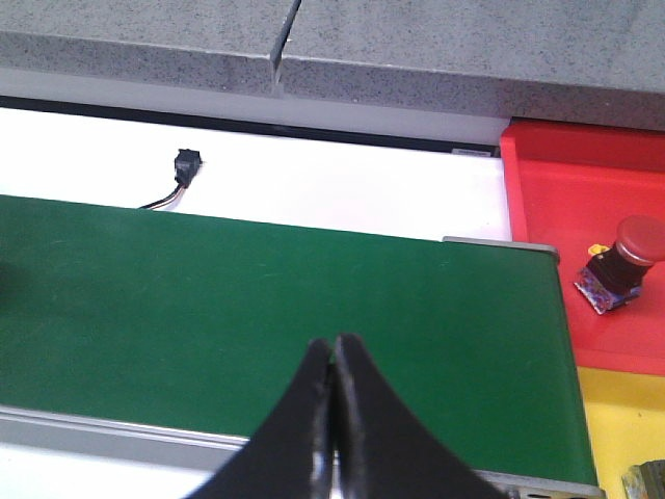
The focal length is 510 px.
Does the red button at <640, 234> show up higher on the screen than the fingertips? yes
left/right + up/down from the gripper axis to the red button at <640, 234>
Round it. right: 21cm, down: 5cm
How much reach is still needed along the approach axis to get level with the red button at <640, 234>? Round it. 23cm
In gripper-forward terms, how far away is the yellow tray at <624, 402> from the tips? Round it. 19cm
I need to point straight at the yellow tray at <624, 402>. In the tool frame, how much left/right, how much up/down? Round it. right: 20cm, down: 16cm
